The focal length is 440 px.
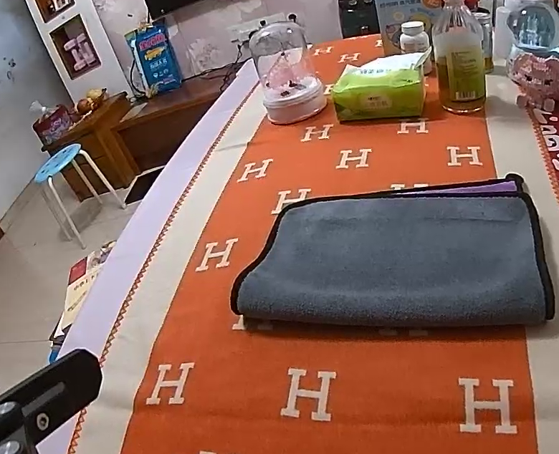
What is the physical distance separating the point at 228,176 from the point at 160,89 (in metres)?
2.12

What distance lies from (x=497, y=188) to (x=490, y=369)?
21.2 centimetres

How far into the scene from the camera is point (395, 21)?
727mm

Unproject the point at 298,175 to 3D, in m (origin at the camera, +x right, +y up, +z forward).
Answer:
(0.023, 0.066, 0.571)

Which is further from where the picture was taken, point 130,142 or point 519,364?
point 130,142

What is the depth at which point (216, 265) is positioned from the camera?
48.8cm

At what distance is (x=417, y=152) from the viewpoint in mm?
533

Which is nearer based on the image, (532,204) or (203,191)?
(532,204)

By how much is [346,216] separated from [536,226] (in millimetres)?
193

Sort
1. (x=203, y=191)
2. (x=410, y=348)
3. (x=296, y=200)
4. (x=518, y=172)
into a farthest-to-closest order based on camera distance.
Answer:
(x=203, y=191) > (x=296, y=200) > (x=518, y=172) > (x=410, y=348)

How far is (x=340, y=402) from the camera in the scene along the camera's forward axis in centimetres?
31.2

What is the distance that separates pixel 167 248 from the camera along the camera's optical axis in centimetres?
55.1

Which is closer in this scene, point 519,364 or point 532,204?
point 519,364

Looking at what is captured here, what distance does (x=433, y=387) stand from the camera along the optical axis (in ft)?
0.96

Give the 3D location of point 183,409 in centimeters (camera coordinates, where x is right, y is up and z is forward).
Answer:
(-9.1, -15.2, 35.7)

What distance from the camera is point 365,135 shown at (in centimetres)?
60.1

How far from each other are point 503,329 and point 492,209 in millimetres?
139

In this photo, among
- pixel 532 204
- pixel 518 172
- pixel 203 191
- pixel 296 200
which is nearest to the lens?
pixel 532 204

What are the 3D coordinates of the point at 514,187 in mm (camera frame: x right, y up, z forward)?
(237, 51, 410)

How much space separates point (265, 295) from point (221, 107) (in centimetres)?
58.4

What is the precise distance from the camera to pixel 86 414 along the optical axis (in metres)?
0.40

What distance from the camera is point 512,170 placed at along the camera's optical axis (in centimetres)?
45.6

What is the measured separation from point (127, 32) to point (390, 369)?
103.04 inches
